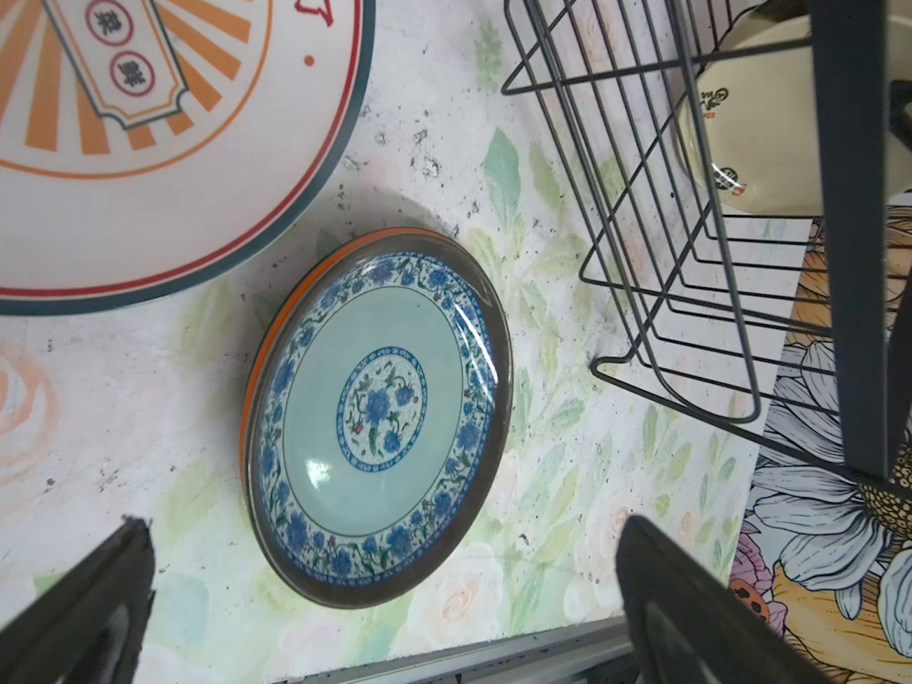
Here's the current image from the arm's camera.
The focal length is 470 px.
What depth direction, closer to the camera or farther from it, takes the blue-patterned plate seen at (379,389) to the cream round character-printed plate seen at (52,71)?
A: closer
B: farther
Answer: A
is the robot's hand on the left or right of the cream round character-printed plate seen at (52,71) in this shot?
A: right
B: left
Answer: A
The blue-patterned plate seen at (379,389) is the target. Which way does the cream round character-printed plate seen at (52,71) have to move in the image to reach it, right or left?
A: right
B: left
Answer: A
